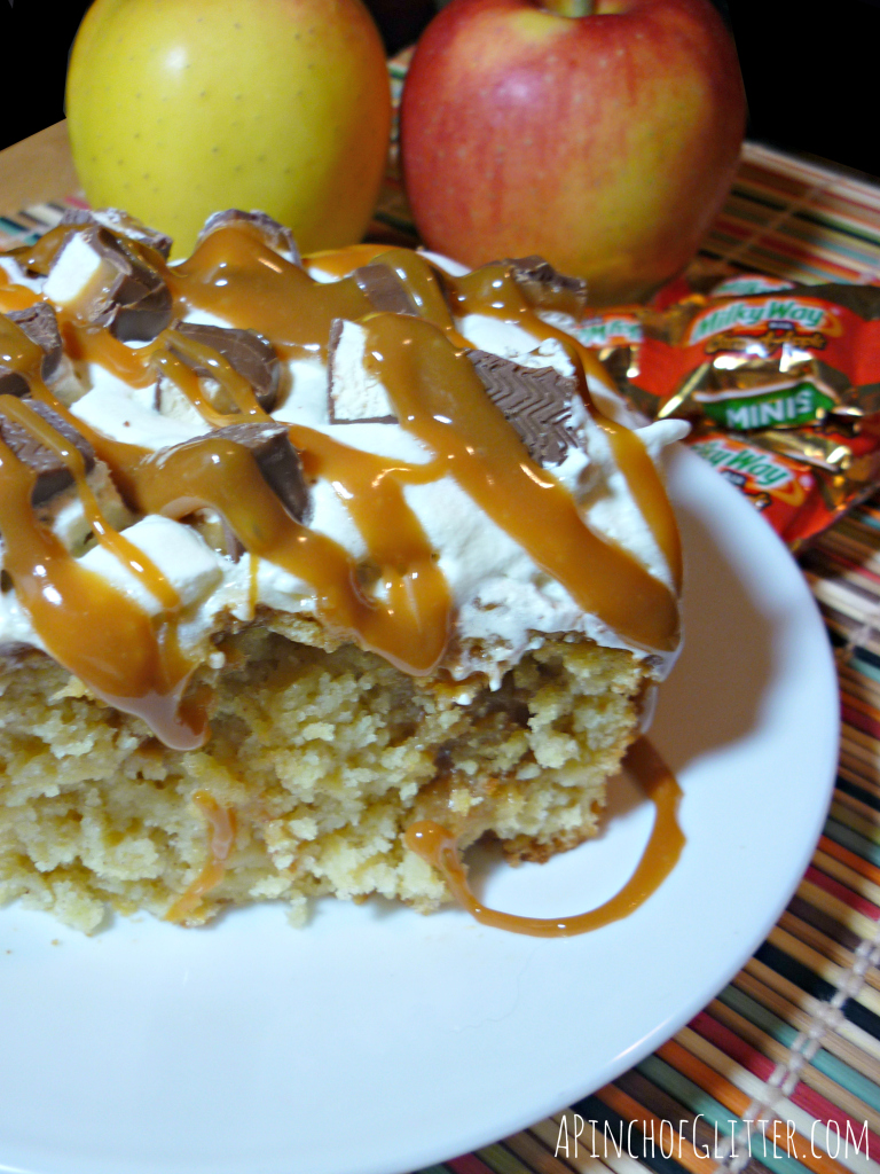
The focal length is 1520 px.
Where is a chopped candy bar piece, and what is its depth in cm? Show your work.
Pixel: (109, 286)
Opposite edges: (59, 250), (165, 326)
Size in pixels = sqrt((165 - 59)^2 + (326 - 250)^2) = 130 px
Physical size ≈ 1.9 cm
Depth = focal length * physical size / size in pixels = 1520 * 1.9 / 130 = 22.2 cm
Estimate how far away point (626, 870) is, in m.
0.219
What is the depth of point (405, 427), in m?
0.203
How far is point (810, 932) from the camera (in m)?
0.231
